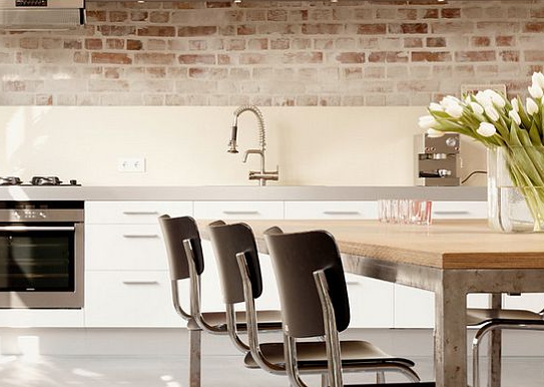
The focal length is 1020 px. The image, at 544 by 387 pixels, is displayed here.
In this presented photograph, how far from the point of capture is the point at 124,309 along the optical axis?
5.69m

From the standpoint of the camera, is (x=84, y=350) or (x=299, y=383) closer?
(x=299, y=383)

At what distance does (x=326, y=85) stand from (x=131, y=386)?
257 centimetres

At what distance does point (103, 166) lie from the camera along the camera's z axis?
6.42 meters

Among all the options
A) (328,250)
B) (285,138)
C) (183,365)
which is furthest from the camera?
(285,138)

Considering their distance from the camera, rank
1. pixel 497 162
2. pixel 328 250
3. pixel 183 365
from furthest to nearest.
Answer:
1. pixel 183 365
2. pixel 497 162
3. pixel 328 250

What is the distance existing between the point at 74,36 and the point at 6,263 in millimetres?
1612

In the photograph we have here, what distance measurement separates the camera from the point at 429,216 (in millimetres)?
3143

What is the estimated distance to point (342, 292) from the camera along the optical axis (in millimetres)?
2076

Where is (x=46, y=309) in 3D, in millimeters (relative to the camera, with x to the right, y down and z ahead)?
(-1248, 641, 5655)

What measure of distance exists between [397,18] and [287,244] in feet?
15.4

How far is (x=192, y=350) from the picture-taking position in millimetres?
3824

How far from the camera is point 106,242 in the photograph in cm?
568

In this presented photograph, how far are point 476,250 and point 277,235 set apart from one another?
18.9 inches

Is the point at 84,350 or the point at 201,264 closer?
the point at 201,264

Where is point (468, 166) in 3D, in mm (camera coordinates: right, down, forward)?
(1249, -170, 6566)

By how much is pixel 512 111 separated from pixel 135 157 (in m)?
4.02

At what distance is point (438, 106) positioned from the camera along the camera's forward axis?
2.84 metres

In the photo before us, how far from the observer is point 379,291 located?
224 inches

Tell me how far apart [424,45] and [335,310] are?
4.75 metres

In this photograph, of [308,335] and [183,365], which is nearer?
[308,335]

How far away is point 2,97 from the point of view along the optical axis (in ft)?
21.1

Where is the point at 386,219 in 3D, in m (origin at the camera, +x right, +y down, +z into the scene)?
(0.36, 0.08, 3.28)
